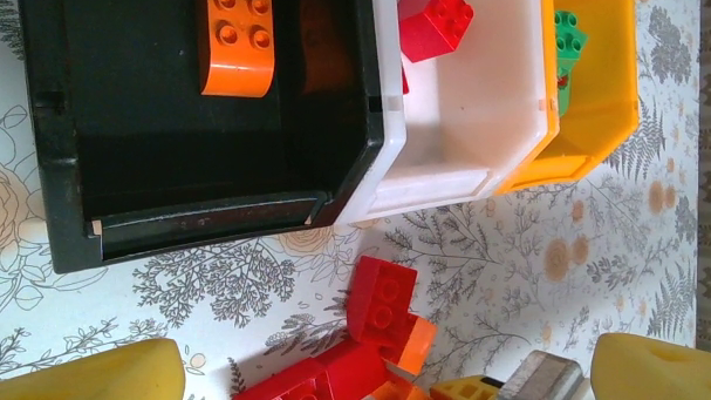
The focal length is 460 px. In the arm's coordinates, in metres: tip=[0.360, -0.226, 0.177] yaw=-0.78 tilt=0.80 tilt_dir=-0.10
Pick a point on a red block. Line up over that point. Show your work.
Red block: pixel (436, 18)
Where the gripper would land: (180, 267)
Error right in the image ≈ 0.129 m
Error up in the image ≈ 0.135 m
Image right, in the arm's axes = (cos(yaw), sin(yaw)) = (cos(-0.78), sin(-0.78)) = (0.711, -0.703)
Image up, in the arm's axes = (-sin(yaw), cos(yaw)) = (0.703, 0.711)
Move = error right * image right + error up * image up = 0.129 * (0.711, -0.703) + 0.135 * (0.703, 0.711) = (0.187, 0.005) m
New position = tip + move = (0.360, -0.226) + (0.187, 0.005) = (0.547, -0.221) m
Length of the move = sqrt(0.187^2 + 0.005^2) = 0.187 m
Already lined up (within 0.02 m)? 0.187 >= 0.02, so no
